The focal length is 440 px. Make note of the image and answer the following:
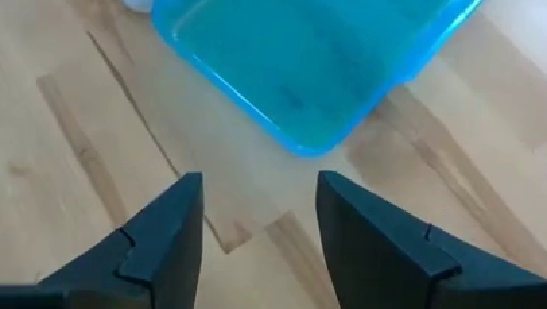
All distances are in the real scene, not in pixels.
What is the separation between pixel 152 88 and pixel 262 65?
6.8 centimetres

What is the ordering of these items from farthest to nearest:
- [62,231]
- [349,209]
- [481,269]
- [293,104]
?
[293,104]
[62,231]
[349,209]
[481,269]

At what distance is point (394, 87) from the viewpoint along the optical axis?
0.28 metres

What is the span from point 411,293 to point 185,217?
0.126ft

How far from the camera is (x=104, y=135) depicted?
9.70 inches

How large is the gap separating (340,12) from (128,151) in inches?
6.24

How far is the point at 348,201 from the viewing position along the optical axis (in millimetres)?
89

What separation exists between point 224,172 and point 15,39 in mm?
162

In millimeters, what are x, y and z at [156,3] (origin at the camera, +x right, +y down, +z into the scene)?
(-68, -88, 242)

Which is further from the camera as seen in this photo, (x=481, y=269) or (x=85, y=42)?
(x=85, y=42)

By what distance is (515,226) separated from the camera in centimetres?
25.7

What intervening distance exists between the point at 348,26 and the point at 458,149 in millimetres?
99

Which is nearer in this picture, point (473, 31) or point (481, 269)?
point (481, 269)

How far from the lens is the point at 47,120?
24.7 cm

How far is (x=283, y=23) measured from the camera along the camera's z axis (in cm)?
27.6

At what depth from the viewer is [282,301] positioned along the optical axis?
23.1 centimetres

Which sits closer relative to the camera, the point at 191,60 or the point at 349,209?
the point at 349,209

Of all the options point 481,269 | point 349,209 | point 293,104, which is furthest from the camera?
point 293,104

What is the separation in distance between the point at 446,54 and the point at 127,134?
20.3 centimetres

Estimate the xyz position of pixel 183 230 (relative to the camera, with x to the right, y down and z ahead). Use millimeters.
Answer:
(-16, 13, 75)

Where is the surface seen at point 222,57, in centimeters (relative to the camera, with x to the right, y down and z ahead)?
(-3.2, -6.0, 26.6)

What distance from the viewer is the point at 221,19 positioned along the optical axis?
27.2 cm

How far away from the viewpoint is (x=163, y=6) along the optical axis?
0.25 meters
